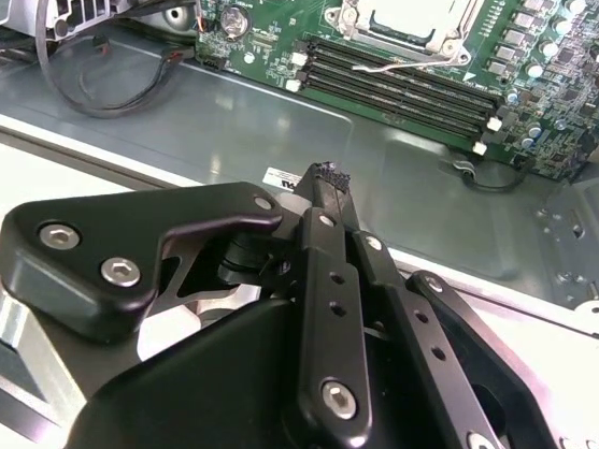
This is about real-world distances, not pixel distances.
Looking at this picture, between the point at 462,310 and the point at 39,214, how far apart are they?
10.1 centimetres

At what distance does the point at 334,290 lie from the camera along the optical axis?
0.089 metres

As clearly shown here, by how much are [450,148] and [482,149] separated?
0.098ft

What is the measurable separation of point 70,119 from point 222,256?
0.190 meters

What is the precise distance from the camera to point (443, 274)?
8.23 inches

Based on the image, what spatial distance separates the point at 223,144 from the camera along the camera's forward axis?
266mm

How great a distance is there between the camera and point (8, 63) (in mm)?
266

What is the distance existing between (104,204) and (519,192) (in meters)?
0.297

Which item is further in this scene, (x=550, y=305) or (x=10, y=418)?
(x=10, y=418)

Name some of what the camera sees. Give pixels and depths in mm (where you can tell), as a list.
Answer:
- cover (436, 39): 277 mm
- thin wire lever (404, 64)
- cpu (415, 1): 265 mm

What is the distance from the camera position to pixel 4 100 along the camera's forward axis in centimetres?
24.4

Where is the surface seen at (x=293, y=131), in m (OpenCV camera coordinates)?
(-0.005, -0.065, 0.298)

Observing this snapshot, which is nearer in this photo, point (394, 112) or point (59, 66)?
point (59, 66)

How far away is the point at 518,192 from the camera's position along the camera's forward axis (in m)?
0.306

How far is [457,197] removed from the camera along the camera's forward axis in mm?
291

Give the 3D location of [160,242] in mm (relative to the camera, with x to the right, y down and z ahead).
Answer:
(-28, 4, 84)

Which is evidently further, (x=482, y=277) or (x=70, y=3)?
(x=70, y=3)

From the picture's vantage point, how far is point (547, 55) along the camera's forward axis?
26.8 cm
